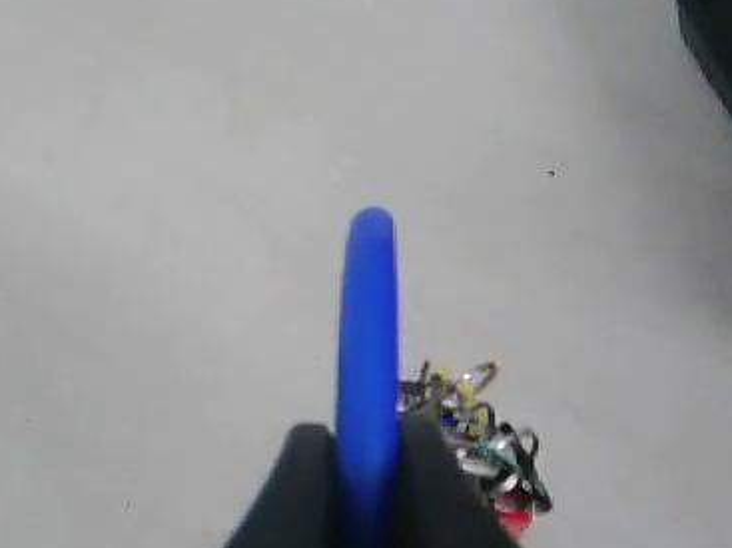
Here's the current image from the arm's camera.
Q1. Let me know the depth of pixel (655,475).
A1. That's 330 millimetres.

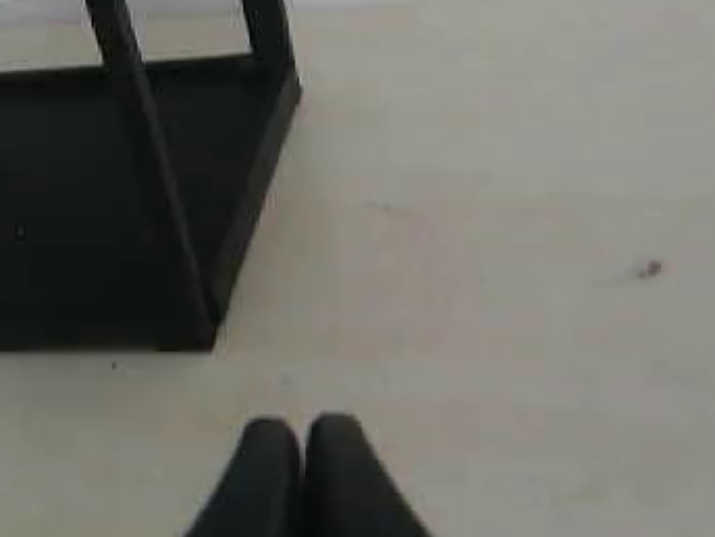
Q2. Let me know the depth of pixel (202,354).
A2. That's 428 millimetres.

